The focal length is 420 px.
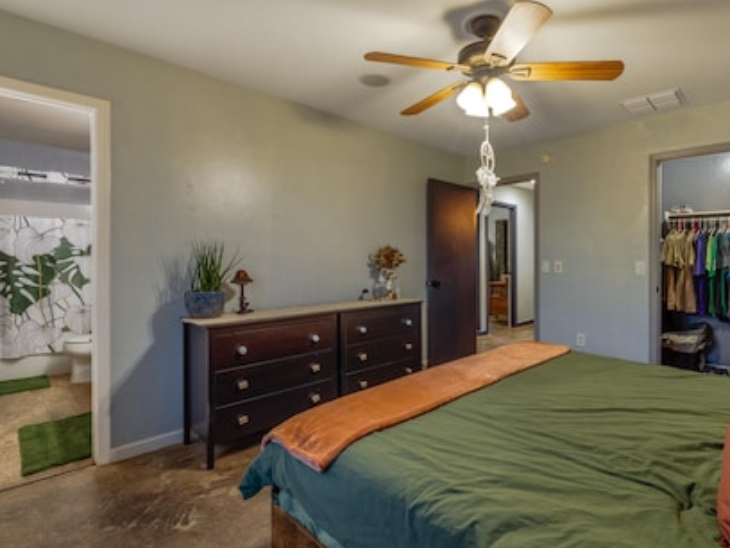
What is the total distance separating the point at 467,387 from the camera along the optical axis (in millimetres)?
1745

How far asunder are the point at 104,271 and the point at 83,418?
1.45 metres

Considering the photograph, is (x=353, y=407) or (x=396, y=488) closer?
(x=396, y=488)

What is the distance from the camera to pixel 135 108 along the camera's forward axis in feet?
8.69

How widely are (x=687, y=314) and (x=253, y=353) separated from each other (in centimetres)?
417

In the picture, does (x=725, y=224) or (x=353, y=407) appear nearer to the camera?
(x=353, y=407)

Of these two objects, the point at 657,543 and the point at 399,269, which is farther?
the point at 399,269

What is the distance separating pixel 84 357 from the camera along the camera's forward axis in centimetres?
425

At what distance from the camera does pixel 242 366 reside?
265 cm

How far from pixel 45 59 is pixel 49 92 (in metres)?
0.17

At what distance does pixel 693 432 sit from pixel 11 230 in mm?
5361

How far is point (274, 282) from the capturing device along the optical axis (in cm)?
328

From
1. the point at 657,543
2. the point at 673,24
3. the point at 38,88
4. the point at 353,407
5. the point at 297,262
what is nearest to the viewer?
the point at 657,543

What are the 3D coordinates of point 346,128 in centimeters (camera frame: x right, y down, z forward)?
(-13, -127, 362)

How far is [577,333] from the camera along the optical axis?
373 cm

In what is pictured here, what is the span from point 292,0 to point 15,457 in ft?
9.94

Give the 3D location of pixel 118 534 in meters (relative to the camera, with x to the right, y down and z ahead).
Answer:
(-1.05, 1.13, 2.04)

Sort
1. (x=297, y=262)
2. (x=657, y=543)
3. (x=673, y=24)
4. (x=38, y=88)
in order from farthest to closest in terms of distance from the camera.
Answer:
(x=297, y=262)
(x=38, y=88)
(x=673, y=24)
(x=657, y=543)

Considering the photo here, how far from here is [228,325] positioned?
2575 mm

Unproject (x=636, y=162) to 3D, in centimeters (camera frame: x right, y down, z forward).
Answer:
(230, -95, 325)

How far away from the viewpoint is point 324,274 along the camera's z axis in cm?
357

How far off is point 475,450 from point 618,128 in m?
3.33

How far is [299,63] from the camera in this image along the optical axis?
259cm
